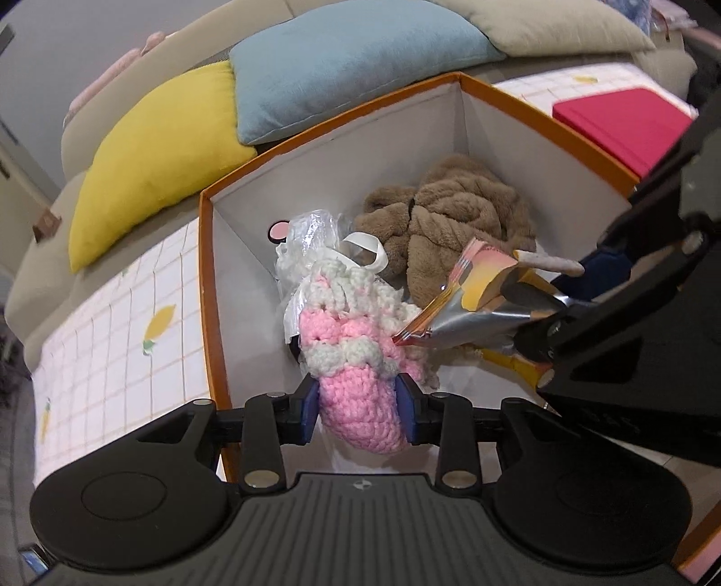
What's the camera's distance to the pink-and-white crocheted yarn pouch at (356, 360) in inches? That's 5.3 in.
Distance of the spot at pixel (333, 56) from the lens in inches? I'd estimate 15.4 in.
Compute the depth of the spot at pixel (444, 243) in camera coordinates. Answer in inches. The depth is 8.4 in.
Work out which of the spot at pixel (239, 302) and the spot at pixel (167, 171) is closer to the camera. The spot at pixel (239, 302) is closer to the camera.
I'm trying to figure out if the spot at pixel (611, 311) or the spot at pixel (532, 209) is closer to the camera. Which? Going with the spot at pixel (611, 311).
